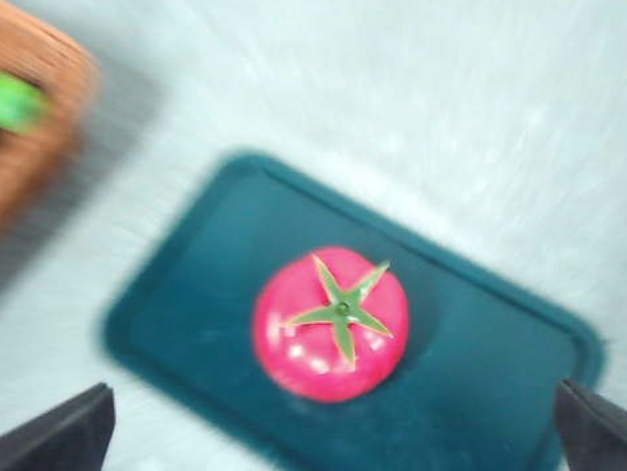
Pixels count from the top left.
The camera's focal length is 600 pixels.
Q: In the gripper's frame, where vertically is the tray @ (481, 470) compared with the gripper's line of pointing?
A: The tray @ (481, 470) is 6.0 inches down.
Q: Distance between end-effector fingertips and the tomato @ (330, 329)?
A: approx 6.7 inches
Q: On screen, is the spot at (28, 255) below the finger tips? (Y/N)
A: N.
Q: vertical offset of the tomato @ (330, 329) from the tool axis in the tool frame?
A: The gripper should go 2.6 inches down.
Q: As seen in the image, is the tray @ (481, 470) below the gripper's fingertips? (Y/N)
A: Y.
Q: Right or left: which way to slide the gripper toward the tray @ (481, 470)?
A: Right for the tray @ (481, 470).
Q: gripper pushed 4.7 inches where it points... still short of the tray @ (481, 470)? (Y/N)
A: Y
